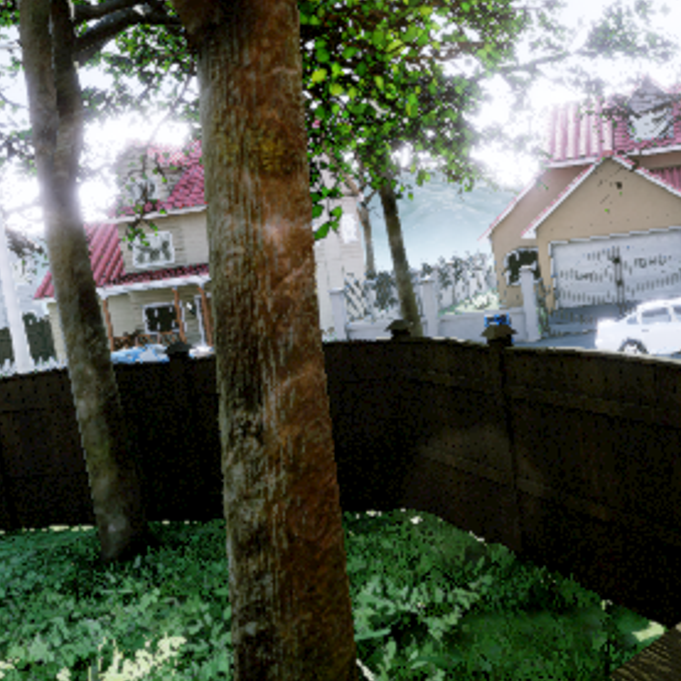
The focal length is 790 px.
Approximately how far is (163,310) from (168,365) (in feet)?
80.8

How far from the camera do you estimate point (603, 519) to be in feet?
22.9

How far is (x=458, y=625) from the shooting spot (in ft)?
24.8

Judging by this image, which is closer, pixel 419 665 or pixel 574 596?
pixel 419 665

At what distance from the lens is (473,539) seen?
9437 millimetres

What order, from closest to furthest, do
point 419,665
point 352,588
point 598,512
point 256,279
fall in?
point 256,279, point 419,665, point 598,512, point 352,588

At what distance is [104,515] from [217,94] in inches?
338

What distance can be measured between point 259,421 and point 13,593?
8015 millimetres

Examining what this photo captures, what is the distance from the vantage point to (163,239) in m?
35.3

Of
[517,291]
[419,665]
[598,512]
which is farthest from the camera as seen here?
[517,291]

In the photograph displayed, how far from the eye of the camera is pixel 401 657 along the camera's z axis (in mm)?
7123

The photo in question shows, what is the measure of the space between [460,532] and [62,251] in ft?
20.1

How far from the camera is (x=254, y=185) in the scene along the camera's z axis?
327 centimetres

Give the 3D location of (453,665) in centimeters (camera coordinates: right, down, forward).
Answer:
(103, 284, 688)

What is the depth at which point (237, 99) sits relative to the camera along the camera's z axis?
3278 millimetres

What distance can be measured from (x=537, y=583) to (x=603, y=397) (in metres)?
2.14

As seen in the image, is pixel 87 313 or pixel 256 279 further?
pixel 87 313

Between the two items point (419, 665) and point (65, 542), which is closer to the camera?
point (419, 665)

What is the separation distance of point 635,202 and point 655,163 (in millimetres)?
6295

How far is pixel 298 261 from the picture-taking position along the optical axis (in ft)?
11.0

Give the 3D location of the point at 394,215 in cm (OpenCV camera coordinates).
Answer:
(178, -379, 2369)

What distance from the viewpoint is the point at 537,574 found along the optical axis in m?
7.91

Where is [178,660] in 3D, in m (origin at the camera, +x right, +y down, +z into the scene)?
(-1.36, 2.83, 7.37)
